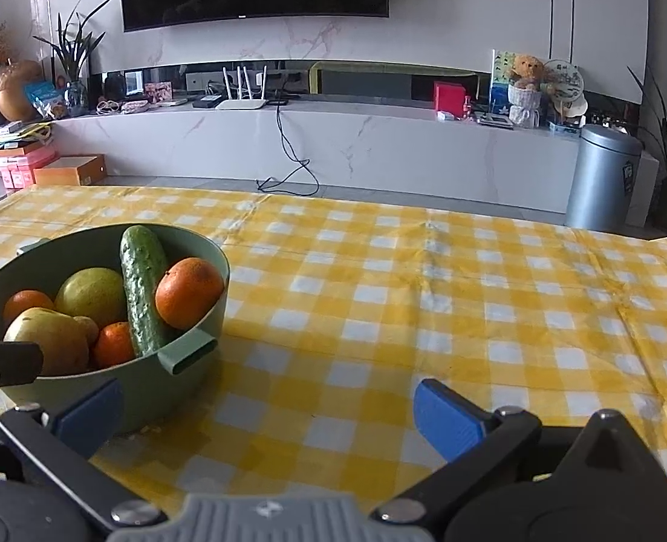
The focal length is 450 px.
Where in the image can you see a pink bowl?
I can't find the pink bowl in this picture.
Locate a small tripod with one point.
There isn't a small tripod in this view.
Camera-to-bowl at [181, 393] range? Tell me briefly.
The bowl at [181, 393] is at a depth of 26.3 cm.
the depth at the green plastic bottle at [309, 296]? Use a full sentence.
The camera can't see the green plastic bottle from here.
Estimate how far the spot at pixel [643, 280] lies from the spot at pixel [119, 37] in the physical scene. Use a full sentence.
The Euclidean distance from the spot at pixel [119, 37] to the spot at pixel [643, 280] measures 231.2 cm.
